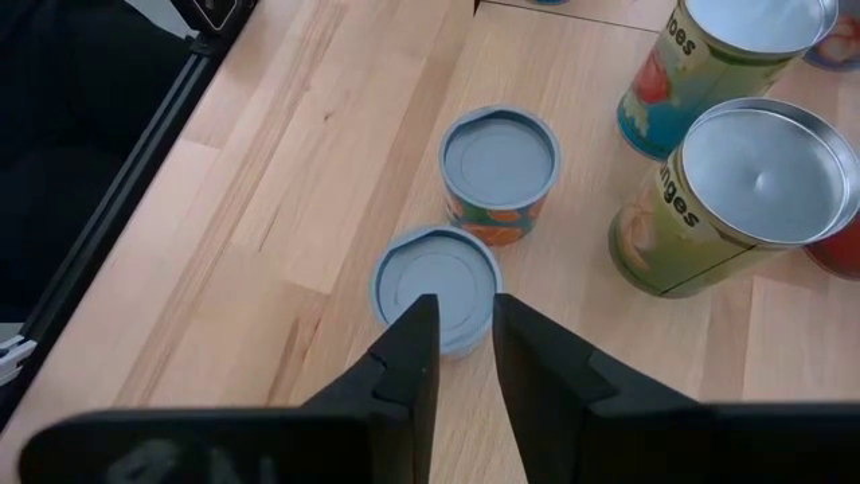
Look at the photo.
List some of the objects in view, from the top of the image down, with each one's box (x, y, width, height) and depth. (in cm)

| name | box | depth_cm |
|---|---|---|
| small can with grey lid | [617, 0, 221, 160] | 21.0 |
| small can with grey lid | [609, 98, 251, 199] | 18.3 |
| small can with grey lid | [439, 106, 121, 140] | 24.2 |
| red can | [806, 216, 54, 64] | 28.6 |
| small can with grey lid | [370, 226, 133, 132] | 22.5 |

